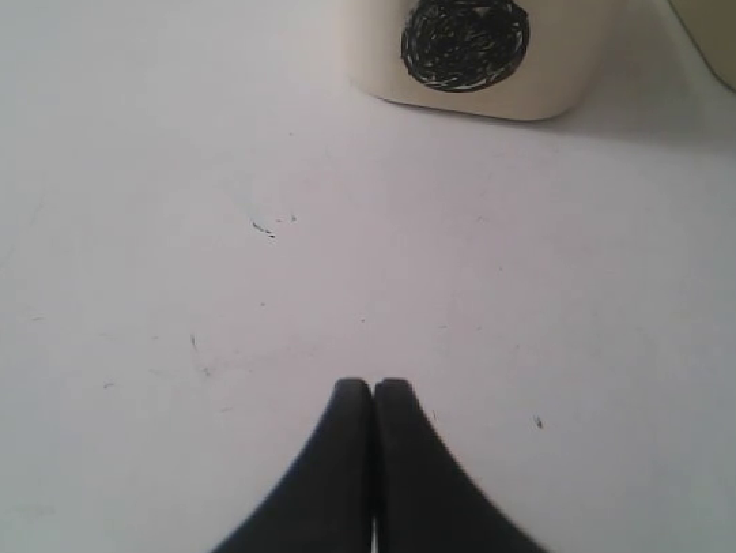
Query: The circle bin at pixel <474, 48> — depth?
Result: 271 mm
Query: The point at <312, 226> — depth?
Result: 268 mm
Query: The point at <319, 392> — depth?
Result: 223 mm
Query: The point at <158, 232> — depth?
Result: 262 mm
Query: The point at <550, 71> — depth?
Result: 282 mm
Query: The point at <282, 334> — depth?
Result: 236 mm
